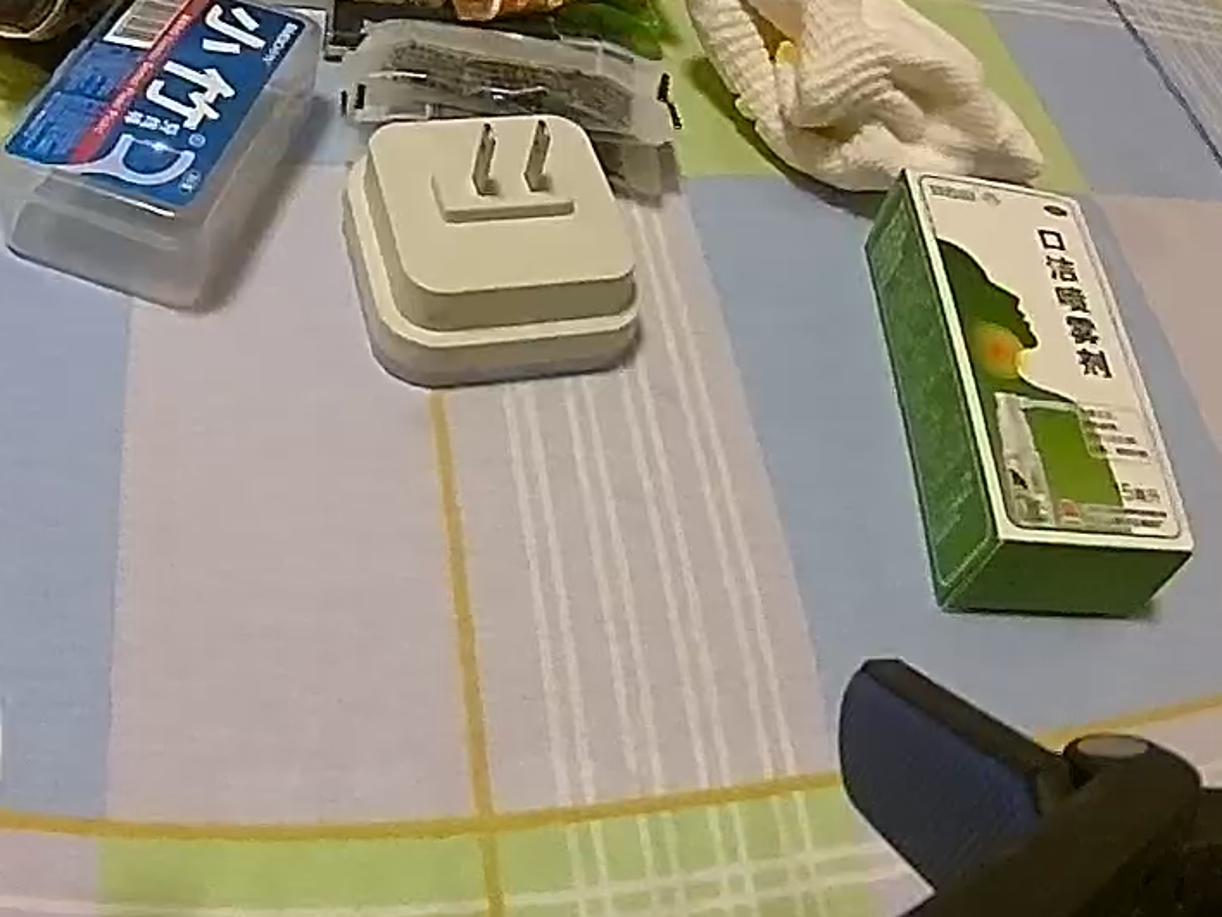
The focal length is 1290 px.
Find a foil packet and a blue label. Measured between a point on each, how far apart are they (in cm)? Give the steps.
Foil packet: at (497, 73), depth: about 33.3 cm
Blue label: at (159, 133), depth: about 29.4 cm
Difference across the image: about 8.4 cm
Depth difference = 33.3 - 29.4 = 3.9 cm
Total distance = sqrt(difference across the image^2 + depth difference^2) = sqrt(8.4^2 + 3.9^2) = 9.3 cm
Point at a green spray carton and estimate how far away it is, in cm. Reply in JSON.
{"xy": [1026, 382], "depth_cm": 28.1}
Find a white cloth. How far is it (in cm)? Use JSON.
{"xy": [851, 83], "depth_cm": 32.9}
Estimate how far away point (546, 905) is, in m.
0.227
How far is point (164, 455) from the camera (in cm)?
27.8
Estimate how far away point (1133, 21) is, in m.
0.455
